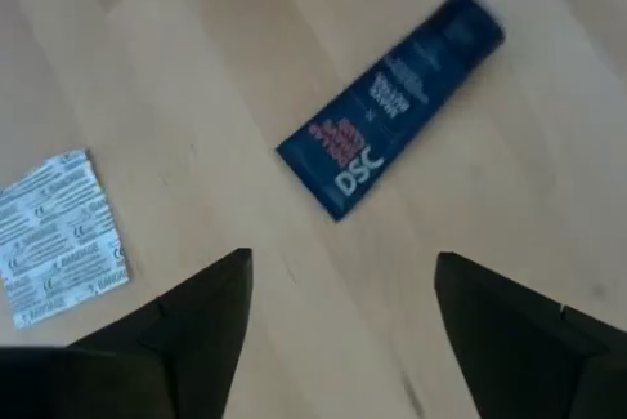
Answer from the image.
the small dark blue tube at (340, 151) distance from fingertips: 86 millimetres
